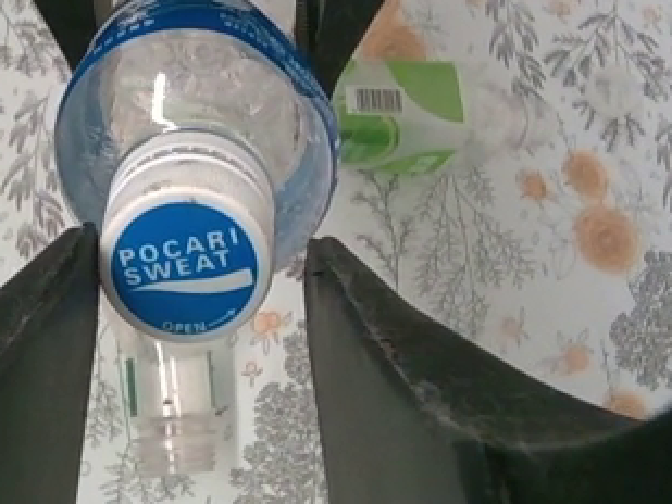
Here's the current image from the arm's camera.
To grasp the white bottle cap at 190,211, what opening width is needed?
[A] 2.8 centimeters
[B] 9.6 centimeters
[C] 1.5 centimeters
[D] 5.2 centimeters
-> [A]
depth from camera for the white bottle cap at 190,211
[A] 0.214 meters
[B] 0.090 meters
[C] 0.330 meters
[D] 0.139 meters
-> [D]
